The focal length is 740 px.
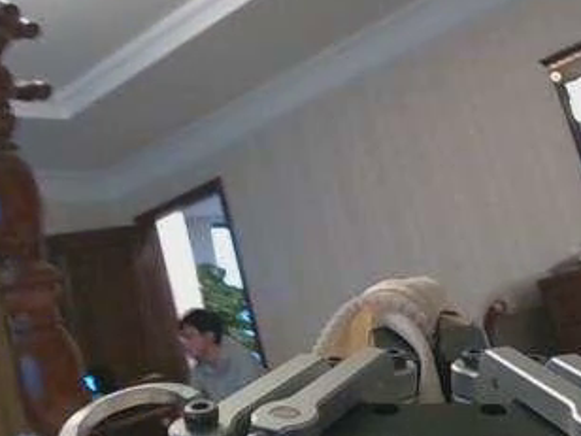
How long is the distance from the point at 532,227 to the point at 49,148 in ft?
9.807

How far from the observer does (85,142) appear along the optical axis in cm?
485.3

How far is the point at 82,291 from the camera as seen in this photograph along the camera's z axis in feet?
16.849

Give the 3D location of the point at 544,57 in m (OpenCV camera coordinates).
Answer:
(1.272, -0.806, 3.552)

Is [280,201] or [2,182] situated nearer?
[2,182]

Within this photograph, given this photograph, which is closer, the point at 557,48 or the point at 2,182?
the point at 2,182

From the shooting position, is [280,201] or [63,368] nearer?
[63,368]

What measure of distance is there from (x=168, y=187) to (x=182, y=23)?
1.919 meters

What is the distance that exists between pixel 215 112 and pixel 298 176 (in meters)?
0.777

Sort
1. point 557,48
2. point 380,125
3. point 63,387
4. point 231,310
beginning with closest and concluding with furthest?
point 63,387
point 557,48
point 380,125
point 231,310

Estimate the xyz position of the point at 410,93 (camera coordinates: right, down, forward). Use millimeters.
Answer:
(672, -699, 4067)

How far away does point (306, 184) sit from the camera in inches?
180.62

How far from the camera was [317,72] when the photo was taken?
448.0cm

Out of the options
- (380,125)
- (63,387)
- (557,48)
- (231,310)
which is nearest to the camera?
(63,387)

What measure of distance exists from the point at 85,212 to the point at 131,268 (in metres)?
0.522

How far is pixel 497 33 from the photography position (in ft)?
12.161

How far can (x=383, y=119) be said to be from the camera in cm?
419.2

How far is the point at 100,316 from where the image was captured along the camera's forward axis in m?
5.163

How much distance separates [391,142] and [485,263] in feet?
2.886

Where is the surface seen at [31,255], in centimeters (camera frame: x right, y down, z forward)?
(-32.4, 4.6, 98.6)

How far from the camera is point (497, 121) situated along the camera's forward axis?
12.265ft

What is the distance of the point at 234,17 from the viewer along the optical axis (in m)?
3.582

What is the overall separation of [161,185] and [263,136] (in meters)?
1.041
